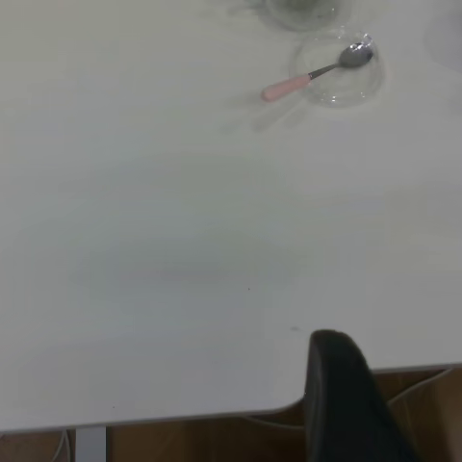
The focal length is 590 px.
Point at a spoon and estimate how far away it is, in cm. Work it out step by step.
Location: (357, 55)
Edge pixels: (265, 101), (370, 48)
Span in pixels = sqrt((370 - 265)^2 + (101 - 48)^2) = 118 px
Actual span ≈ 12.3 cm
Distance = focal length * actual span / span in pixels = 590 * 12.3 / 118 = 61.5 cm
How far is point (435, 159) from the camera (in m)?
0.545
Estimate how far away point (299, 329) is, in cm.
48.2
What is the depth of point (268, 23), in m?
0.619
